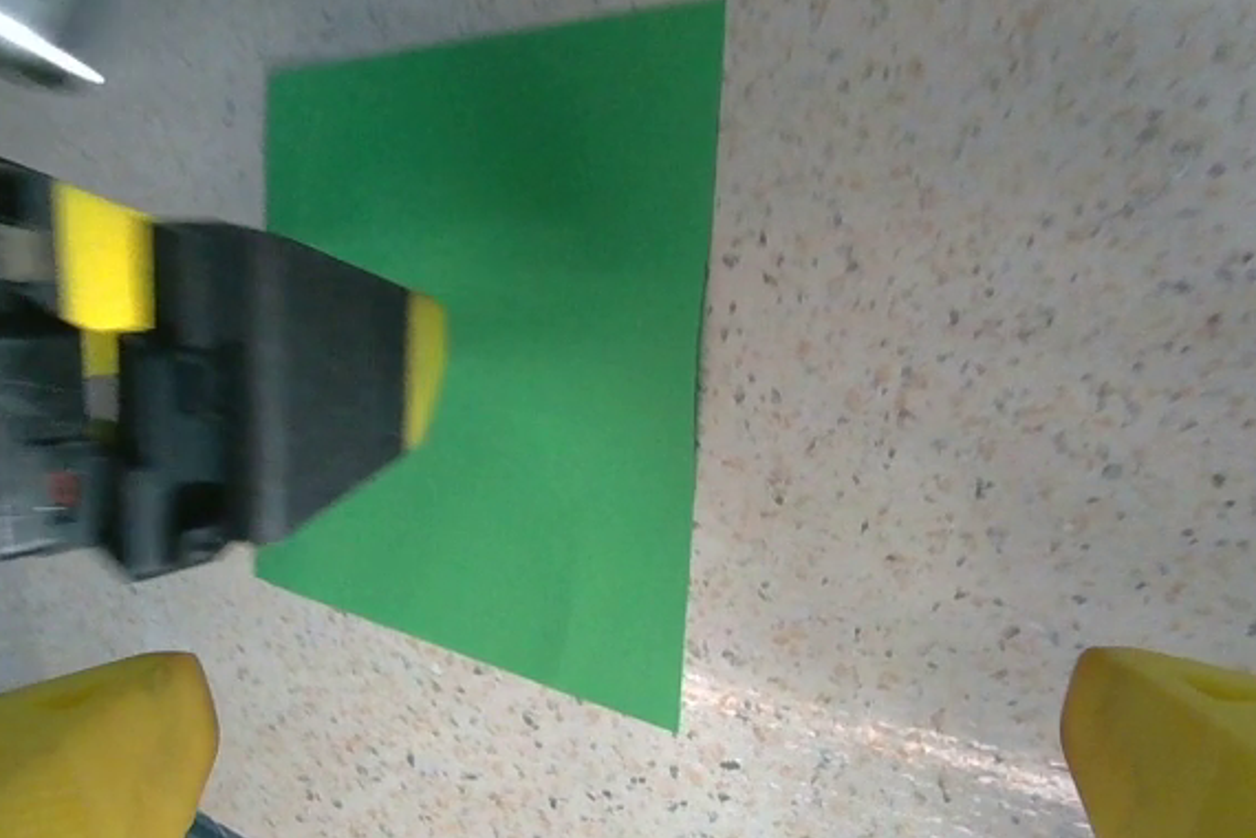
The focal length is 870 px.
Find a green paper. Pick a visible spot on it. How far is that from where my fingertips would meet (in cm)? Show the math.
Where the fingertips would meet: pixel (635, 695), depth ~ 9.3 cm
Green paper: pixel (523, 177), depth ~ 25.8 cm
Forward = object depth - fingertip depth = 25.8 - 9.3 = 16.5 cm
Right of the fingertips ~ -3.1 cm
Down from the fingertips ~ -9.3 cm
Straight-line distance = sqrt(forward**2 + right**2 + down**2) = sqrt(16.5**2 + (-3.1)**2 + (-9.3)**2) = 19.2 cm
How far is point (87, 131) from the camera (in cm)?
41.0
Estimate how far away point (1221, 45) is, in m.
0.161
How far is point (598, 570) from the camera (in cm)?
24.6
